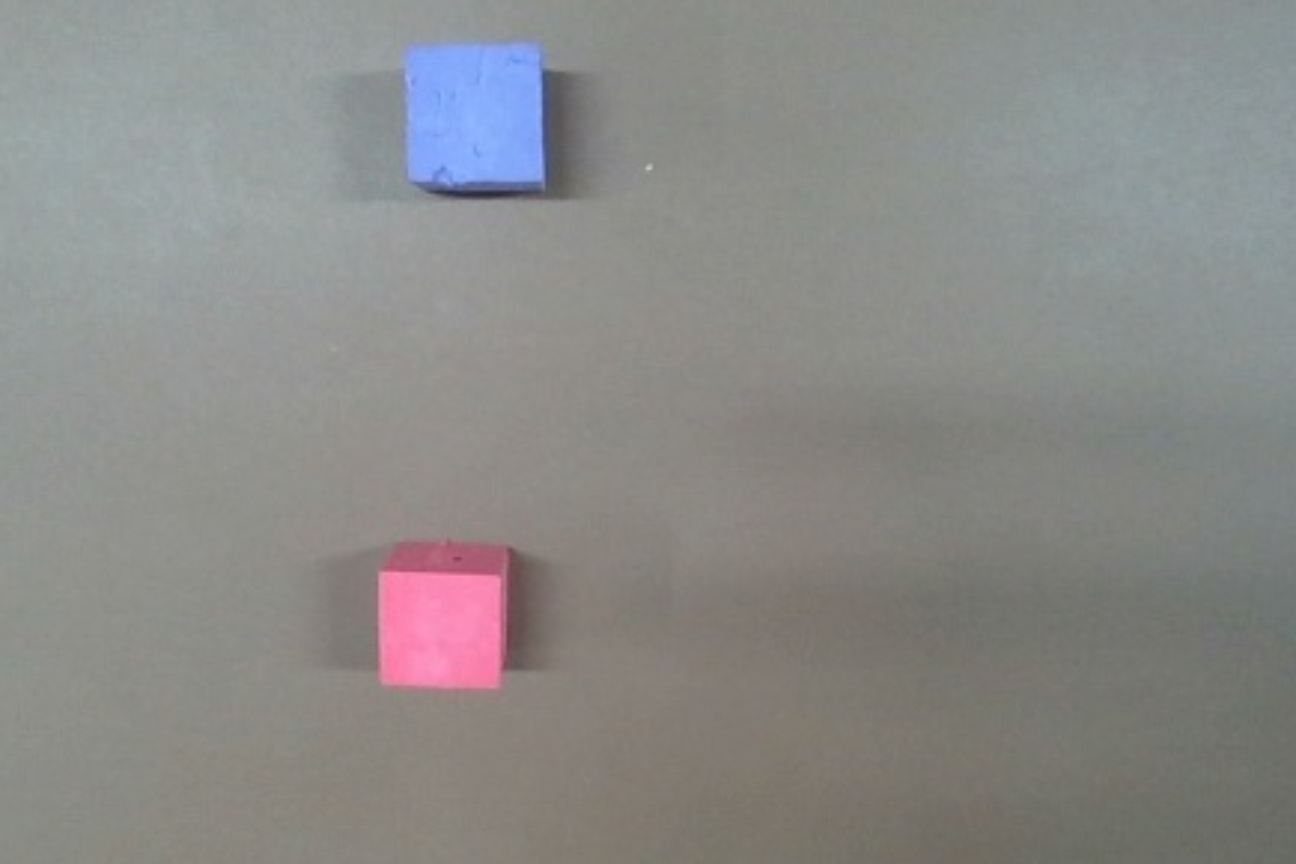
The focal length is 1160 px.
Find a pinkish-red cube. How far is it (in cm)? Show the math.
Location: (445, 591)
Endpoints: (443, 543), (443, 686)
Size in pixels = 686 - 543 = 143 px
True size ≈ 7.3 cm
Distance from the camera = focal length · true size / size in pixels = 1160 · 7.3 / 143 = 59.2 cm
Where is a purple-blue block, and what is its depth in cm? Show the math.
Location: (478, 129)
Endpoints: (472, 47), (478, 193)
Size in pixels = √((478 - 472)² + (193 - 47)²) = 146 px
True size ≈ 6.3 cm
Distance from the camera = focal length · true size / size in pixels = 1160 · 6.3 / 146 = 50.1 cm
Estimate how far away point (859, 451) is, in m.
0.606
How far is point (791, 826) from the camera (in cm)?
65.2
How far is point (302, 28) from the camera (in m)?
0.561
